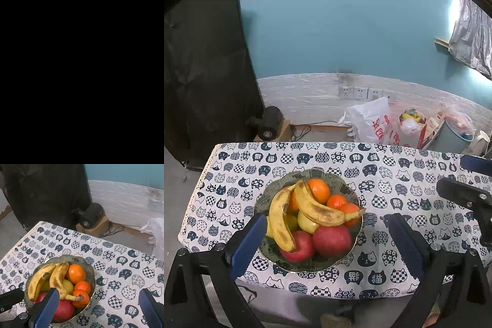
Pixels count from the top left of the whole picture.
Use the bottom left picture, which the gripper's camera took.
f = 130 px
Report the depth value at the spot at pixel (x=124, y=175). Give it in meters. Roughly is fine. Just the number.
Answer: 0.74
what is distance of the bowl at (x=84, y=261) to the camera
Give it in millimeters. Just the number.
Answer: 411
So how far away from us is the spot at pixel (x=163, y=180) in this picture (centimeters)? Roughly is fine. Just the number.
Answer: 58
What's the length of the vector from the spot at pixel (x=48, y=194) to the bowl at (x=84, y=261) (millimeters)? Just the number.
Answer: 571
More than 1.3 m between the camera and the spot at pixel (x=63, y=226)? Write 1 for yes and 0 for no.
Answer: 0
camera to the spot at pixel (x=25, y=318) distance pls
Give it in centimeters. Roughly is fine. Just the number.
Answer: 7
